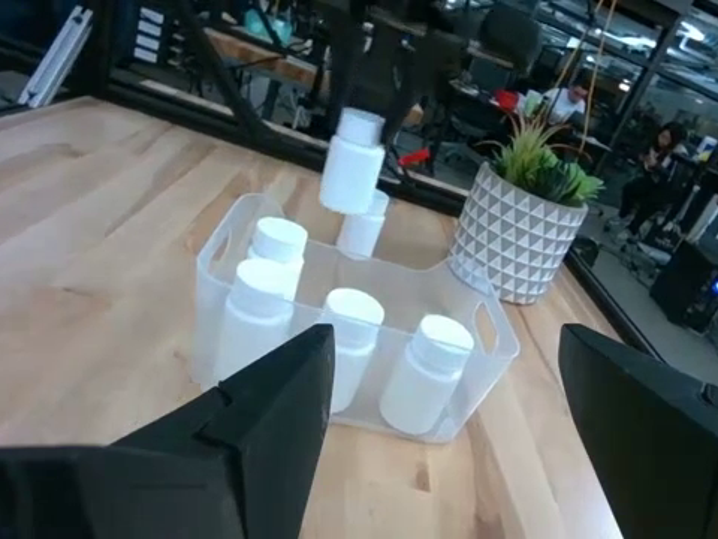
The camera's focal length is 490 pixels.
<question>Determine the physical width of the cap at (x=277, y=244).</question>
<answer>29 millimetres</answer>
<question>which one is more distant the potted plant at (x=527, y=208) or the cap at (x=277, y=244)</question>
<answer>the potted plant</answer>
